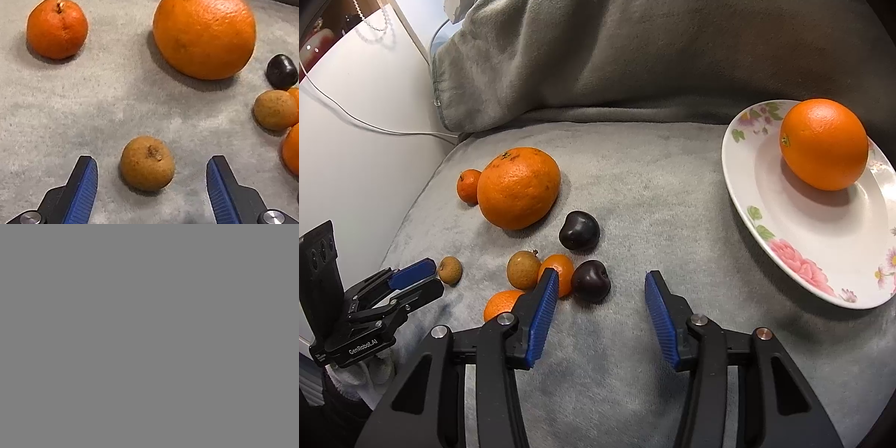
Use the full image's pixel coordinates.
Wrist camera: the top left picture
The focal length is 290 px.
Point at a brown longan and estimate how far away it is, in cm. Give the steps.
Pixel: (147, 163)
Opposite edges: (121, 157), (175, 172)
Size in the image = √((175 - 121)² + (172 - 157)²) = 56 px
Real size ≈ 2.6 cm
Distance = focal length × real size / size in the image = 290 × 2.6 / 56 = 13.5 cm
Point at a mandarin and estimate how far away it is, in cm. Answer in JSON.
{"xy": [57, 28], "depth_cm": 16.9}
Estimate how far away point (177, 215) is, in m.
0.13
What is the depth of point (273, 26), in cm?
28.0
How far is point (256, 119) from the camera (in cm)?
18.6
